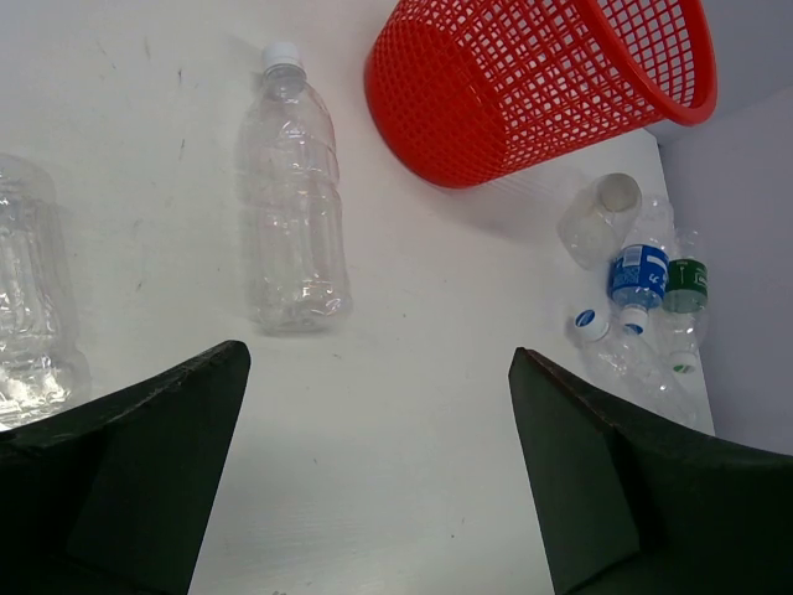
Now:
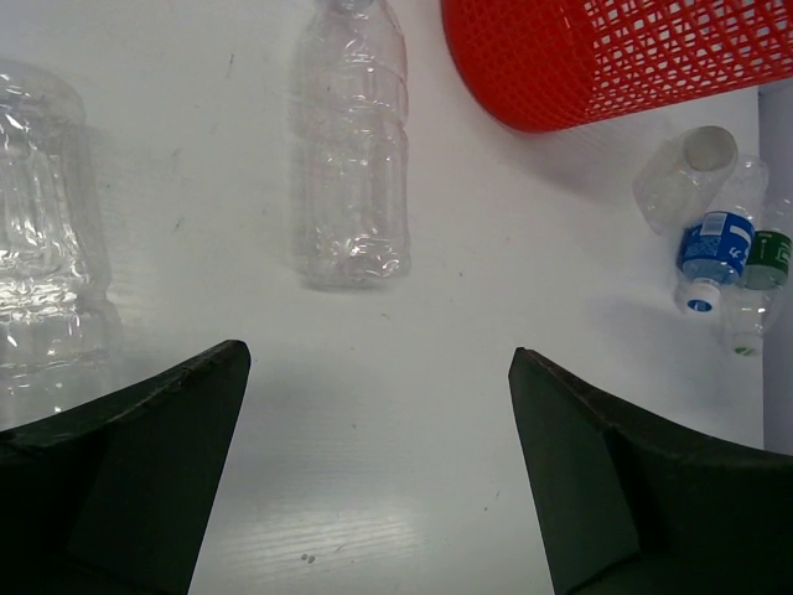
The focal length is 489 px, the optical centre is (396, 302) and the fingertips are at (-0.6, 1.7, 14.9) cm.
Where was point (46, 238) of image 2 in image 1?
[19, 302]
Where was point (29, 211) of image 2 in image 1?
[3, 279]
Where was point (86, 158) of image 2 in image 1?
[56, 230]
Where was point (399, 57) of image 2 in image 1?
[327, 131]
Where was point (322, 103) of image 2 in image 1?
[264, 173]
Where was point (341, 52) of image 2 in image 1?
[278, 131]
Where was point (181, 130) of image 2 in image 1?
[140, 204]
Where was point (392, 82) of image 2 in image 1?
[322, 151]
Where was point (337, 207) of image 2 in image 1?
[283, 261]
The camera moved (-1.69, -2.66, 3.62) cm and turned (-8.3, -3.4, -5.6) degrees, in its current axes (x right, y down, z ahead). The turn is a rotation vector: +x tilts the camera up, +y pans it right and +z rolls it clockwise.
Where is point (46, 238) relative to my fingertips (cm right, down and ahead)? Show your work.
Same point in image 1: (19, 302)
Lens distortion: small
With the camera's turn undone = (19, 302) rotated by (8.3, 3.4, 5.6) degrees = (63, 198)
Shift in y = 198 - 238 = -40 px
Pixels from centre = 198 - 302 = -104 px
Depth = (focal length * move down - pixels from centre * move ahead) / shift = (489 * (-2.66) - (-104) * 3.62) / (-40) = (-1300.74 - (-376.48)) / (-40) = -924.26 / (-40) = 23.1 cm
Right of the camera: about -16.8 cm
Down from the camera: about -3.1 cm
Offset = (right, down, depth) - fingertips = (-16.8, -3.1, 23.1) - (-0.6, 1.7, 14.9) = (-16.2, -4.8, 8.2) cm
Between the fingers? no
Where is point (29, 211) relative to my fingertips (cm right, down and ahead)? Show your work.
Same point in image 1: (3, 279)
Lens distortion: small
With the camera's turn undone = (3, 279) rotated by (8.3, 3.4, 5.6) degrees = (48, 173)
Shift in y = 173 - 211 = -38 px
Pixels from centre = 173 - 302 = -129 px
Depth = (focal length * move down - pixels from centre * move ahead) / shift = (489 * (-2.66) - (-129) * 3.62) / (-38) = (-1300.74 - (-466.98)) / (-38) = -833.76 / (-38) = 21.9 cm
Right of the camera: about -16.7 cm
Down from the camera: about -4.1 cm
Offset = (right, down, depth) - fingertips = (-16.7, -4.1, 21.9) - (-0.6, 1.7, 14.9) = (-16.1, -5.8, 7.0) cm
Between the fingers? no
